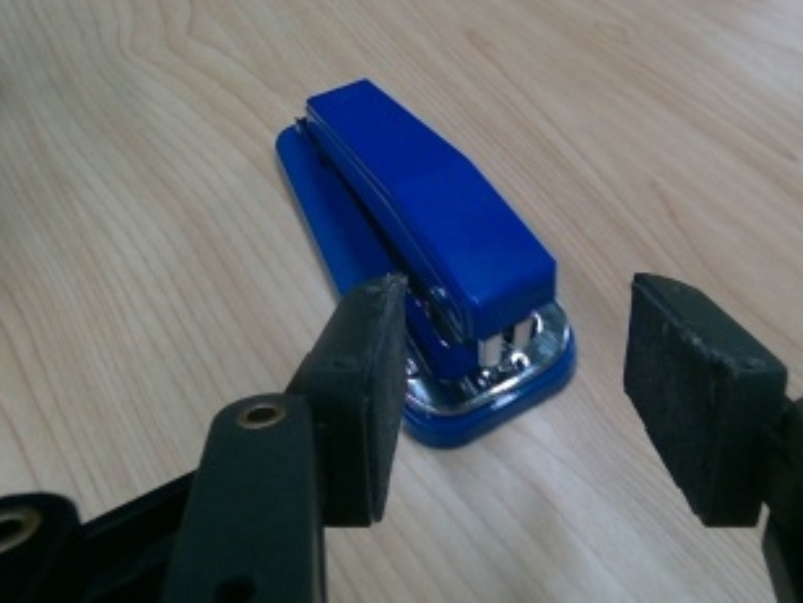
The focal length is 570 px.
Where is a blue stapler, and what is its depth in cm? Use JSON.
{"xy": [409, 214], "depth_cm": 13.6}
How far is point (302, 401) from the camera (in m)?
0.069
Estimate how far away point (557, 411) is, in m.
0.168
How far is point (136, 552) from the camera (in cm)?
6.1
